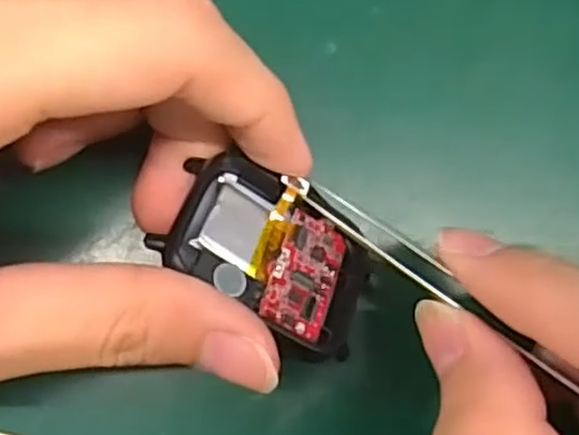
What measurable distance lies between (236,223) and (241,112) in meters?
0.027

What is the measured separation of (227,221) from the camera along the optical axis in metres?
0.154

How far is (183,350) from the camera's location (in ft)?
0.444

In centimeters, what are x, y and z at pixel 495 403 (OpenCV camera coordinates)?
(3.7, 3.3, 12.8)

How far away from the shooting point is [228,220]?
155 mm

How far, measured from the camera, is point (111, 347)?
0.429 ft

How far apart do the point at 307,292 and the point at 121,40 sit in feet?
0.218

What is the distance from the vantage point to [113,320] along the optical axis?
130mm

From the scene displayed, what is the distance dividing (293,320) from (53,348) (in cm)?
4.9

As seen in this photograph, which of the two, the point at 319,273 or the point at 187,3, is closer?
the point at 187,3

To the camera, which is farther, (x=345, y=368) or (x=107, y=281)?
(x=345, y=368)

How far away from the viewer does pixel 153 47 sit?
12.2cm

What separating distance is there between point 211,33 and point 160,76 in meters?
0.012

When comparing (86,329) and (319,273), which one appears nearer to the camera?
(86,329)

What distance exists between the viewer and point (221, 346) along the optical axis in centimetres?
13.6

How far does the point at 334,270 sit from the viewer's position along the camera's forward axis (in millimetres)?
163

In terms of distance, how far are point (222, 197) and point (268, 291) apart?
2.3 cm

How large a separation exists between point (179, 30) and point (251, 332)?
0.183ft

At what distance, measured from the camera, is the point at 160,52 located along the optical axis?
0.403 feet

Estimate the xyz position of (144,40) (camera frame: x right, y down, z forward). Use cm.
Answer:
(-2.4, -2.9, 12.1)

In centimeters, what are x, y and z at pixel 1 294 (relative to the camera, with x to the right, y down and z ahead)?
(-5.0, 1.4, 12.5)
